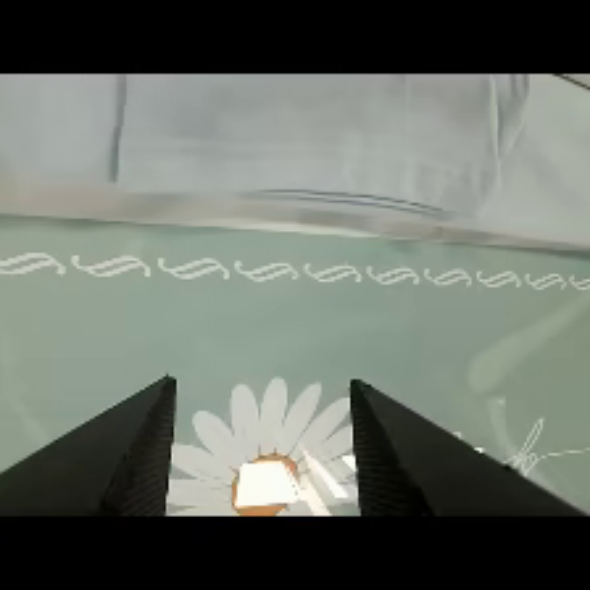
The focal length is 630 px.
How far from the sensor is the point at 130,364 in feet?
0.91

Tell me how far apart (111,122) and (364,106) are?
0.11m

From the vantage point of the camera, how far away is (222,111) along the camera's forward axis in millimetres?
264

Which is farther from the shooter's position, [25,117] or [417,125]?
[417,125]

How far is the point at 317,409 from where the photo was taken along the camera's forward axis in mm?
324

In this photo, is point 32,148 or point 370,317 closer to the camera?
point 32,148

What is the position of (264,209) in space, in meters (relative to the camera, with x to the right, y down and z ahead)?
(-0.005, -0.043, 0.283)

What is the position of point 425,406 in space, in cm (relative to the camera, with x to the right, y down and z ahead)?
(8.4, 5.7, 35.3)

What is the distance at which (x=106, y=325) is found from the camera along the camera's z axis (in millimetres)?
269

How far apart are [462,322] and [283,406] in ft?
0.36

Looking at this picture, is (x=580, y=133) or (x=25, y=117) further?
(x=580, y=133)

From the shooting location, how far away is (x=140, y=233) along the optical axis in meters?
0.26

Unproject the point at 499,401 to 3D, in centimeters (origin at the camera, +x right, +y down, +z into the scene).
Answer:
(13.3, 5.7, 37.5)

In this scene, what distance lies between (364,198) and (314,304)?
0.06 metres

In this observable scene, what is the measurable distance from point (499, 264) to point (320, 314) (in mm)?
110

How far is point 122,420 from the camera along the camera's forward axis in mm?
93

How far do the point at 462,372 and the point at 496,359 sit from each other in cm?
2.4

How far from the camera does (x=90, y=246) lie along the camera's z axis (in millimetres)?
258

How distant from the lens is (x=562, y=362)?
38.6 centimetres

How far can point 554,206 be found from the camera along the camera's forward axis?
0.35 metres
